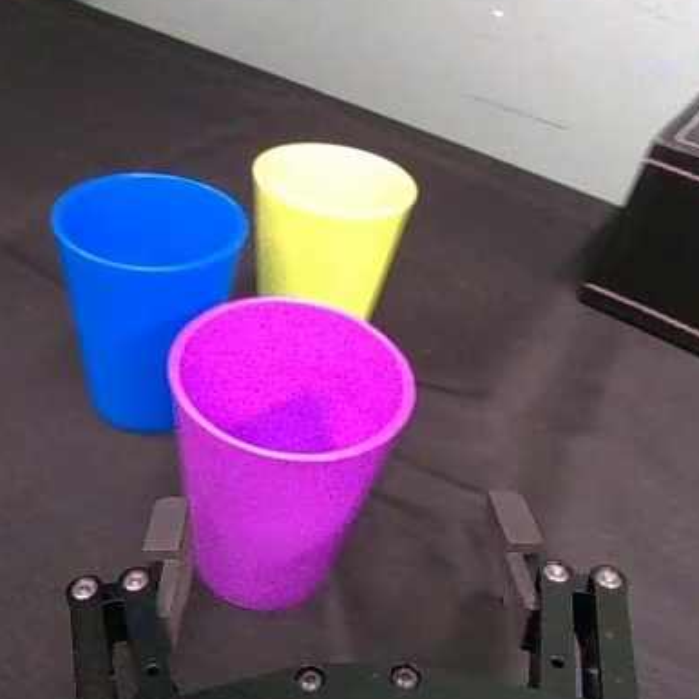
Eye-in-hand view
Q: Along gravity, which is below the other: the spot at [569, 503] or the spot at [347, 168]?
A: It's the spot at [569, 503].
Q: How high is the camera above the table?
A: It's 8.0 in up.
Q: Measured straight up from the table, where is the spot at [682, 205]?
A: It's 2.8 in up.
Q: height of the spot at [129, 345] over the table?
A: It's 1.9 in up.
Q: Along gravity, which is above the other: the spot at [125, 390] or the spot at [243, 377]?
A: The spot at [243, 377] is higher.
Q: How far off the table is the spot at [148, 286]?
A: Its height is 3.0 in.
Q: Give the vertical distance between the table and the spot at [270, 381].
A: It's 2.0 in up.
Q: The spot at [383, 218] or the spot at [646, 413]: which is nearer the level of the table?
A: It's the spot at [646, 413].
